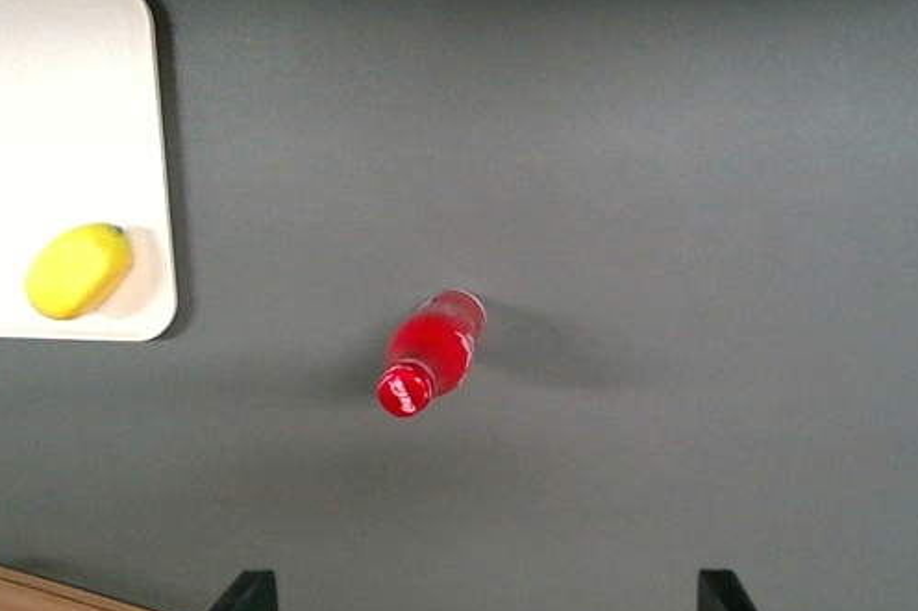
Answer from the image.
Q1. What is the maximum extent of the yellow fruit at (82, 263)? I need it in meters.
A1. roughly 0.080m

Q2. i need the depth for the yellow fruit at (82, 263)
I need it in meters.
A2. roughly 0.502m

